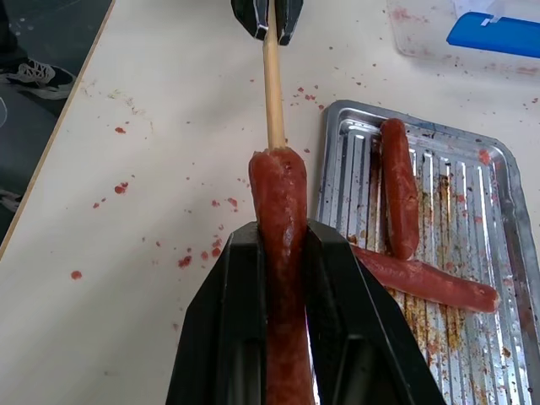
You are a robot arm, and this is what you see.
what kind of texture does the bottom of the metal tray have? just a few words raised parallel ridges
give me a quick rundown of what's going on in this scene a dark gripper is holding a reddish sausage on a wooden stick, and another dark gripper at the top has hold of the stick's other end. to the right, two more sausages lie in a metal tray, and the white table is dotted with reddish crumbs. part of a clear container with something blue in it shows in the top right corner, and someone's shoe is visible at the left.
Distance of the tray at (x=498, y=169) from the lens? Roughly is fine. Close to 23 centimeters.
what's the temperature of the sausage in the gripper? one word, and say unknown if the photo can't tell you unknown
How far away does the sausage at (x=278, y=211) sit from the point where this was shot? Roughly is fine. It's roughly 9 centimeters from the lens.
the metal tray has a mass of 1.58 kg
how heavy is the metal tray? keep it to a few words 1.58 kg
